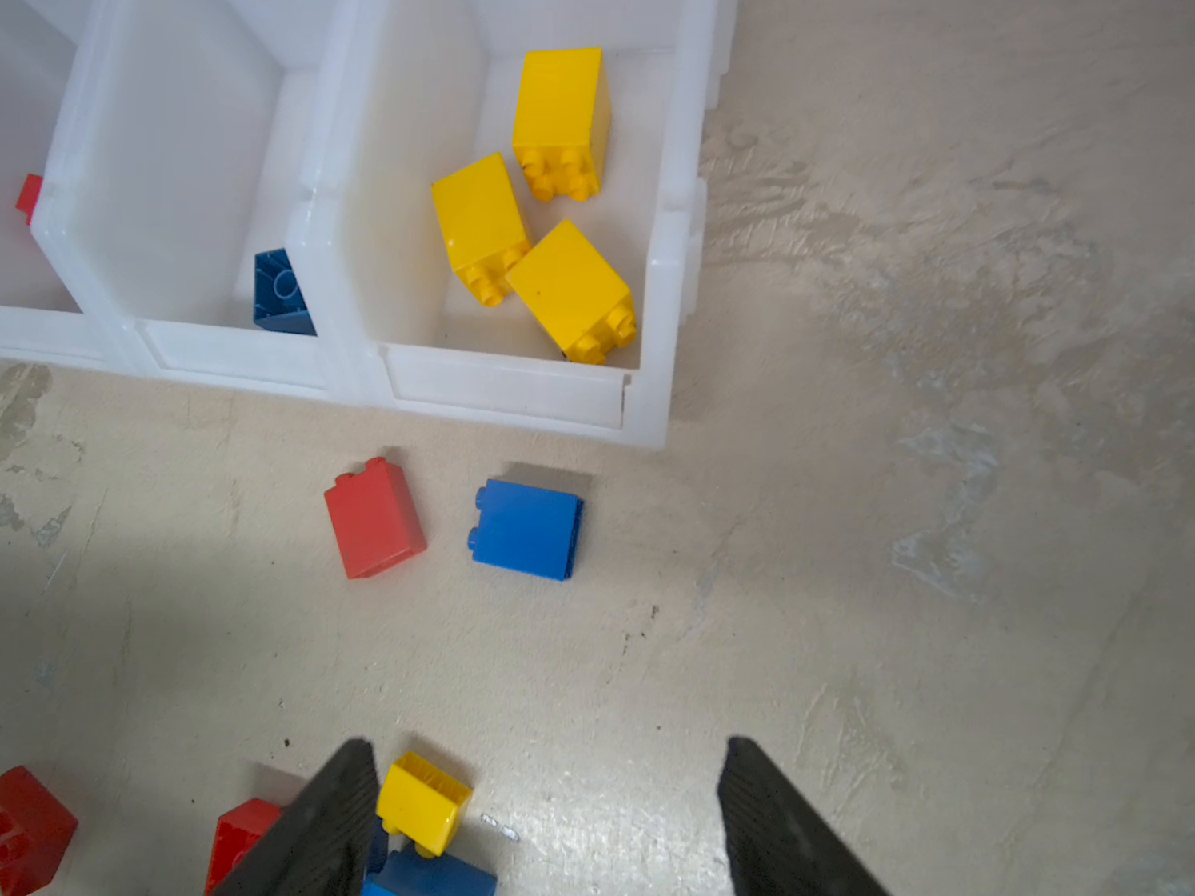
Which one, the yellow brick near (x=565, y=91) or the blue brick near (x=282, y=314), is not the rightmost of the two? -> The blue brick.
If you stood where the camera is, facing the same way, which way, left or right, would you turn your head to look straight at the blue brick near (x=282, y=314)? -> Left.
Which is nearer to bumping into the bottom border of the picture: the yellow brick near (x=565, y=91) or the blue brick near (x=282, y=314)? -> The blue brick.
